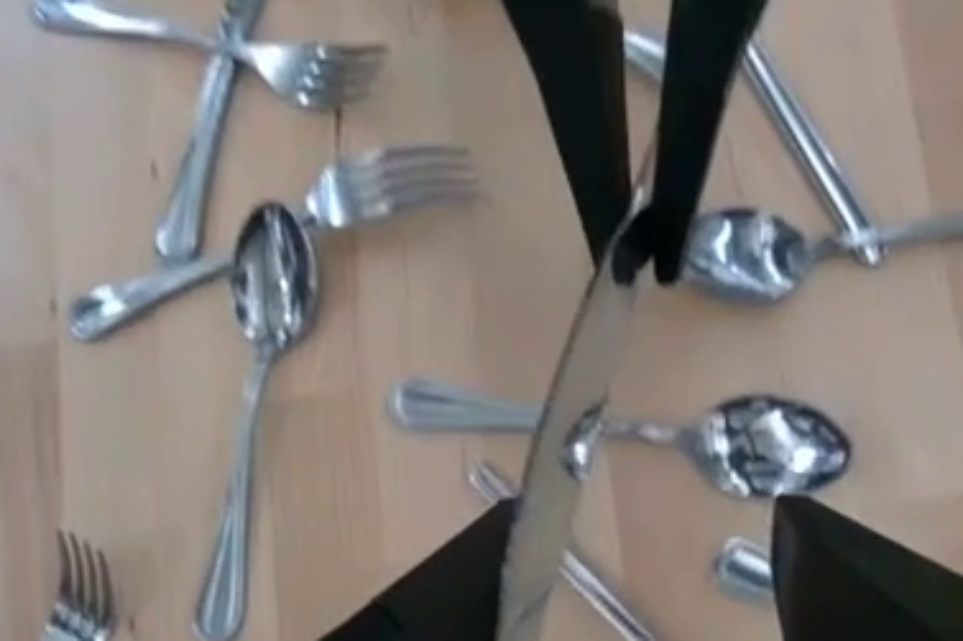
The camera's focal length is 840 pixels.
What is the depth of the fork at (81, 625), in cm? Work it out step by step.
Physical span ≈ 2.8 cm
Endpoints: (48, 618), (111, 632)
Apparent span = sqrt((111 - 48)^2 + (632 - 618)^2) = 65 px
Distance = focal length * physical span / apparent span = 840 * 2.8 / 65 = 36.2 cm
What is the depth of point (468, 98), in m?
0.36
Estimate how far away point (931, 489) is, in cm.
31.3
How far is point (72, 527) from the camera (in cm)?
35.2
